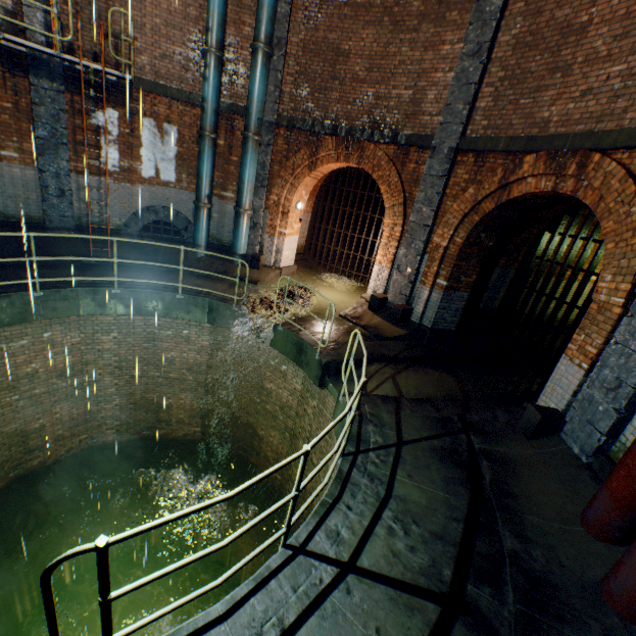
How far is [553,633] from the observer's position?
2.79 meters

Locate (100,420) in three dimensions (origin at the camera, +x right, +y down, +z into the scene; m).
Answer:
(-6.25, 2.94, 9.35)

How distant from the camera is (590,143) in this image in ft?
17.8

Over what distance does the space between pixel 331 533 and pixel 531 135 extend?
25.5 feet

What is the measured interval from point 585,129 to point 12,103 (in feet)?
40.7

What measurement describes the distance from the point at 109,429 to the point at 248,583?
885cm

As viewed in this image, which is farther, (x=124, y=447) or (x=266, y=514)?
(x=124, y=447)

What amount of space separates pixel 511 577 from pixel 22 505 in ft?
37.7

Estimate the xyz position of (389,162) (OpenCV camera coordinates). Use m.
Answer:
(1.95, -4.22, 8.95)

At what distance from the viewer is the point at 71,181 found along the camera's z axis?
9.29 meters

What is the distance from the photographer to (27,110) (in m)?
8.20

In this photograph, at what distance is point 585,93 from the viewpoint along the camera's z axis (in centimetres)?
567

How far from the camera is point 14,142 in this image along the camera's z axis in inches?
326

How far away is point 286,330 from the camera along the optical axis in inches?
306

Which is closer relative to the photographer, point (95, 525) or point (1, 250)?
point (1, 250)

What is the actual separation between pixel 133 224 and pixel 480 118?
1005cm

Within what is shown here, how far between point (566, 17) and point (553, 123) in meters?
1.83

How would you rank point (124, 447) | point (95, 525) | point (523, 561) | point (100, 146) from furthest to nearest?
point (95, 525)
point (124, 447)
point (100, 146)
point (523, 561)

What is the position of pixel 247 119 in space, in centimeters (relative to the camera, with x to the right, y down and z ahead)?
(-206, -577, 959)

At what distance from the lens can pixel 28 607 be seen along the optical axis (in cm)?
982

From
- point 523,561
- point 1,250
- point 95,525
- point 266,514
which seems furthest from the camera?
point 95,525

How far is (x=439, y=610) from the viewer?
113 inches

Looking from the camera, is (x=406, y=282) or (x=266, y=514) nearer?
(x=266, y=514)
